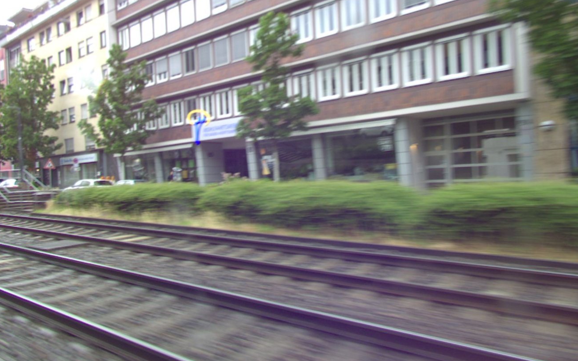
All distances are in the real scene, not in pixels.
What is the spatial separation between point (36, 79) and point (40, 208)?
25559 mm

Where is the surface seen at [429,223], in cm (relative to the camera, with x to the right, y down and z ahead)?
(252, 75, 826)

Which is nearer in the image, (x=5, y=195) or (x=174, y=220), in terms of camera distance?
(x=174, y=220)

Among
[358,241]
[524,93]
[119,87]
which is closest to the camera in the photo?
[358,241]

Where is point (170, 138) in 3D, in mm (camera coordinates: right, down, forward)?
(-8325, -2886, 30353)

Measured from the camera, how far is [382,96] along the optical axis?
68.7ft

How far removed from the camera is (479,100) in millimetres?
17896

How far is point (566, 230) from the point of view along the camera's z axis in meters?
7.06

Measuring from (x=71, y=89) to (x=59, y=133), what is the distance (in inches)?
172

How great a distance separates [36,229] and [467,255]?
40.6 ft

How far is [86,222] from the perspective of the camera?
45.9 ft

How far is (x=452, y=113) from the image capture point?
2005 cm

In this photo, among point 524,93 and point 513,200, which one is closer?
point 513,200

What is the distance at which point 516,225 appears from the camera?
7.54m

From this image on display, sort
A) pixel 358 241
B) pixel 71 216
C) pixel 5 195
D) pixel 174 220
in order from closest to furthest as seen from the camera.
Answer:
pixel 358 241 → pixel 174 220 → pixel 71 216 → pixel 5 195

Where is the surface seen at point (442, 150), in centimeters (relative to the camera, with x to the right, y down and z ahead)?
(718, -140, 2146)

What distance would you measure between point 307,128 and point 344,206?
512 inches

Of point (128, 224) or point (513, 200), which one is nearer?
point (513, 200)

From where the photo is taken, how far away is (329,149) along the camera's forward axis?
77.5ft

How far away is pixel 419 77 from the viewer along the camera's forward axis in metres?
20.1

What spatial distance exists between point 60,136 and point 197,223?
1382 inches

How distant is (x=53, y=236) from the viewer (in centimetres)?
1069

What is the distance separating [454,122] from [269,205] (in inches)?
542
